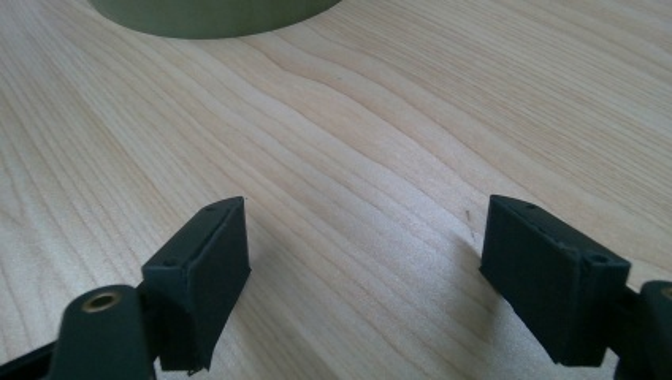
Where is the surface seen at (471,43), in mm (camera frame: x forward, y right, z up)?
(158, 63, 67)

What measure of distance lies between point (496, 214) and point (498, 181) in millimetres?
43

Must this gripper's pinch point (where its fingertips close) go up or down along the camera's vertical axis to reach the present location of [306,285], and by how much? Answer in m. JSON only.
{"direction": "down", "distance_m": 0.022}

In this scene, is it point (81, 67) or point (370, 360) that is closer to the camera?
point (370, 360)

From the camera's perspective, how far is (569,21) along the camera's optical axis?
0.166 meters

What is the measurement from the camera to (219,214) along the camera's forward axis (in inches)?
3.06

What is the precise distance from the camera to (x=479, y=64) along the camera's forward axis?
150mm

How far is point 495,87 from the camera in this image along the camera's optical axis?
5.63 inches

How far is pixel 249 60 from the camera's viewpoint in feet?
0.493

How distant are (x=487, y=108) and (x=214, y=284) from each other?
12.0 cm

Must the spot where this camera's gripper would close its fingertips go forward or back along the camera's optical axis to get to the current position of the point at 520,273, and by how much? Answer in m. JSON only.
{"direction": "back", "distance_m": 0.038}

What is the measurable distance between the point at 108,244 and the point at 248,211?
0.144 ft

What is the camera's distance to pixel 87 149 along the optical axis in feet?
0.412

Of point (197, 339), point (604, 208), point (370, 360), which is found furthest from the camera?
point (604, 208)

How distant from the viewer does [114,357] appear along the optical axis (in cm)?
4.6

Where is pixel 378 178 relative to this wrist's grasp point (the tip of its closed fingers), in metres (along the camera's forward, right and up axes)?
(0.008, 0.006, 0.011)

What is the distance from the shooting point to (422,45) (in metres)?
0.156

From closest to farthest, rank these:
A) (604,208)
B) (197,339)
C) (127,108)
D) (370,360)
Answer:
(197,339) < (370,360) < (604,208) < (127,108)

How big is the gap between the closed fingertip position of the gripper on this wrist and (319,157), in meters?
0.026

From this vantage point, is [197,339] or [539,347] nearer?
[197,339]

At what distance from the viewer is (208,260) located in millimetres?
66

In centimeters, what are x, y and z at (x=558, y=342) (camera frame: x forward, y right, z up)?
(6.4, 4.2, -2.9)

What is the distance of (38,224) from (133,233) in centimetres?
3.2

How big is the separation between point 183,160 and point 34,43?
0.105 m

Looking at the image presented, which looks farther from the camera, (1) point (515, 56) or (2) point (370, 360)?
(1) point (515, 56)

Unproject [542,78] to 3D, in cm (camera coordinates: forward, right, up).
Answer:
(14.6, 8.9, 4.8)

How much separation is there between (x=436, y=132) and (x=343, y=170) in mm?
40
